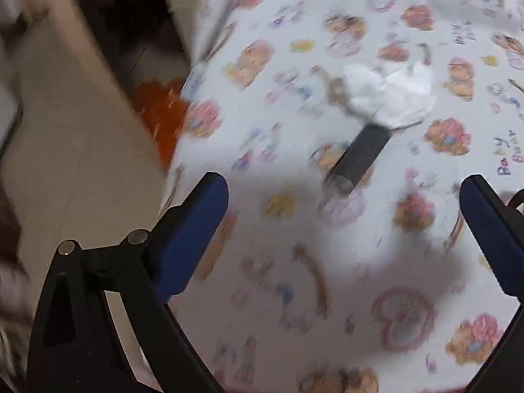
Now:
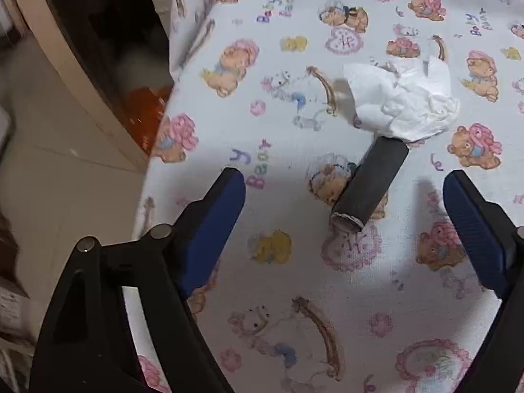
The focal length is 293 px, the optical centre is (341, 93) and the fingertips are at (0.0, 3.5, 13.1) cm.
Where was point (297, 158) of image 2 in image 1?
[302, 138]
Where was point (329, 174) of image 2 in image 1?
[327, 150]
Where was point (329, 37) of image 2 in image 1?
[332, 42]
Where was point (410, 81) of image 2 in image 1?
[395, 80]
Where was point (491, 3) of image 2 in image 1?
[476, 15]
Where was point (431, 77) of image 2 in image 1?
[414, 78]
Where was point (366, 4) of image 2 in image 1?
[365, 14]
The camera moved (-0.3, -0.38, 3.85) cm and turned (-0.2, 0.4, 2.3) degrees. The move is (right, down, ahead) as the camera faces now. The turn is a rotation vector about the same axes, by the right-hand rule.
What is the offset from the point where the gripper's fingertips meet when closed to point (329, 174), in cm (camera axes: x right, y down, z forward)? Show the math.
Match in image 1: (327, 150)
Lens distortion: small
Without the rotation = (327, 150) rotated by (0.2, -0.4, -2.3) degrees = (327, 150)
Parallax in y = 150 − 174 = -24 px
Pixels from centre = 150 − 93 = 57 px
Depth = (focal length × move down − pixels from centre × move ahead) / parallax = (293 × (-0.38) − 57 × 3.85) / (-24) = (-111.34 − 219.45) / (-24) = -330.79 / (-24) = 13.8 cm
Right of the camera = (x − centre x) × depth / focal length = (329 − 341) × 13.8 / 293 = -0.6 cm
Down from the camera = (y − centre y) × depth / focal length = (174 − 93) × 13.8 / 293 = 3.8 cm
From the fingertips = (right, down, depth) − fingertips = (-0.6, 3.8, 13.8) − (0.0, 3.5, 13.1) = (-0.6, 0.3, 0.7) cm
Is that point where the fingertips would close? maybe
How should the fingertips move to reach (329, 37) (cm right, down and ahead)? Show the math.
Match in image 1: (332, 42)
Lens distortion: small
Without the rotation = (332, 42) rotated by (0.2, -0.4, -2.3) degrees = (328, 41)
Parallax in y = 41 − 37 = 4 px, too small to triangulate
Estimated depth ≈ 20.2 cm
Right of the camera = (x − centre x) × depth / focal length = (329 − 341) × 20.2 / 293 = -0.8 cm
Down from the camera = (y − centre y) × depth / focal length = (37 − 93) × 20.2 / 293 = -3.9 cm
From the fingertips = (right, down, depth) − fingertips = (-0.8, -3.9, 20.2) − (0.0, 3.5, 13.1) = (-0.8, -7.4, 7.1) cm
Is that point where the fingertips would close? no
